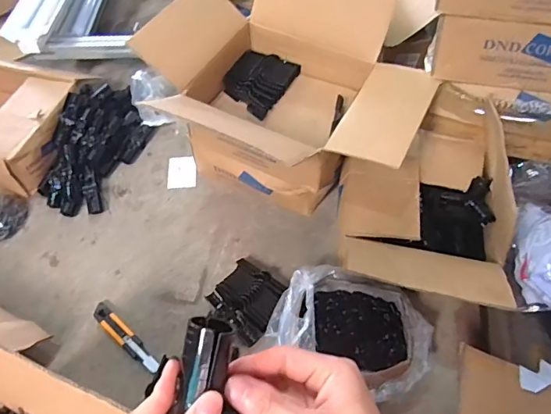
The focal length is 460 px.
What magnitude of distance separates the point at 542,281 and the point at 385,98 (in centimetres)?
43.6

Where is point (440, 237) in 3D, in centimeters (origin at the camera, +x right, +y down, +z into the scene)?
(32.8, 6.1, 92.0)

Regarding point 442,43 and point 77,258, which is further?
point 77,258

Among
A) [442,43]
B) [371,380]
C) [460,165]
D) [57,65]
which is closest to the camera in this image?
[371,380]

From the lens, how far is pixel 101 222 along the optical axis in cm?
104.8

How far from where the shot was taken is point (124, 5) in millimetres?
1554

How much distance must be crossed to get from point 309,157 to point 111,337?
502mm

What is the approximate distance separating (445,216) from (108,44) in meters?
1.018

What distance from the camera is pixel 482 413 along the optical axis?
2.486ft

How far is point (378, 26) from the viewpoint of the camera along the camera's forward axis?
0.943 m

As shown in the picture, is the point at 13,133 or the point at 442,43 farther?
the point at 13,133

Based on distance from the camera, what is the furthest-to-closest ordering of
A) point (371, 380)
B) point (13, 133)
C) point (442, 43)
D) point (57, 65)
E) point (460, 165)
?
point (57, 65) → point (13, 133) → point (460, 165) → point (442, 43) → point (371, 380)

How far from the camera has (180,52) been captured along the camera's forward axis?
0.904m

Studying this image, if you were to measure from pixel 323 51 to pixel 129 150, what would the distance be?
1.744 feet

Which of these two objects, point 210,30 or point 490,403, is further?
point 210,30

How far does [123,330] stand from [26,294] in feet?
0.807

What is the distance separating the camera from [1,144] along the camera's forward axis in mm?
1024

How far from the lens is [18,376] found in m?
0.614

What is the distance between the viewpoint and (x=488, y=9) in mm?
748

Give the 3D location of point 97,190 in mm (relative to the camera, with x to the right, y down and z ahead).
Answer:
(-414, -37, 1079)

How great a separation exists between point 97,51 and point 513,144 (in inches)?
43.38

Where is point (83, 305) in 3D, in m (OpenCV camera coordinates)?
(-0.387, 0.197, 0.931)

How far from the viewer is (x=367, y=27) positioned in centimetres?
95.6
